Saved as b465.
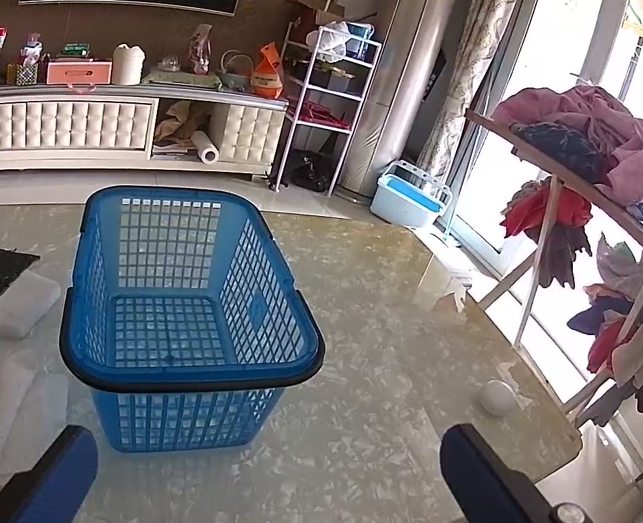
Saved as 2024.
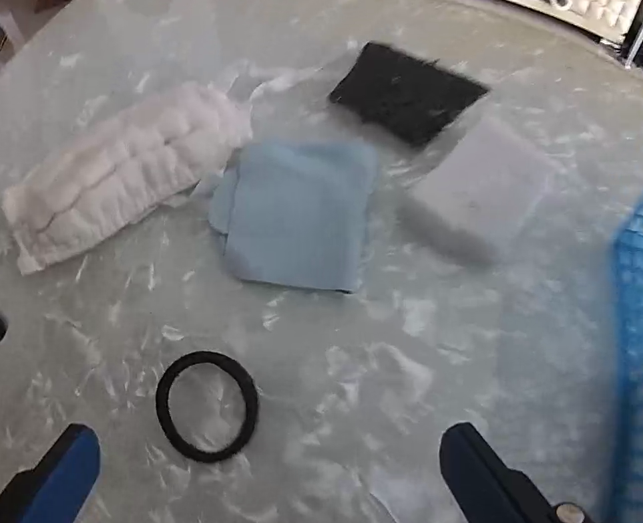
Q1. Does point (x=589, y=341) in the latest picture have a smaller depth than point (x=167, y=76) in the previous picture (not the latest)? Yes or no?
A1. yes

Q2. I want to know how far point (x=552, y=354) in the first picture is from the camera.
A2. 61.8 in

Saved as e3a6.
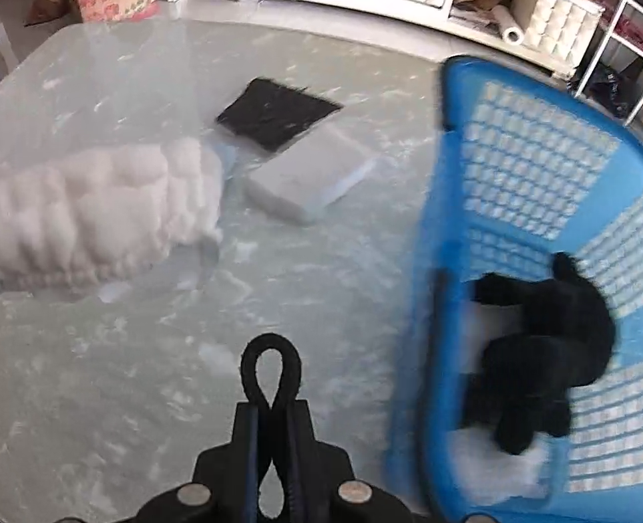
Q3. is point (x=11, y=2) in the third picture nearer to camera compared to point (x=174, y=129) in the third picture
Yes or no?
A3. no

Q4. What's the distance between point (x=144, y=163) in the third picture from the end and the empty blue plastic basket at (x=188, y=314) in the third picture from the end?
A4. 56.4 in

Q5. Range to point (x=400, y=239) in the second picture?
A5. 7.7 in

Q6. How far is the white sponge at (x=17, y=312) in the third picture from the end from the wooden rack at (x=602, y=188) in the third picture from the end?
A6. 34.1 in

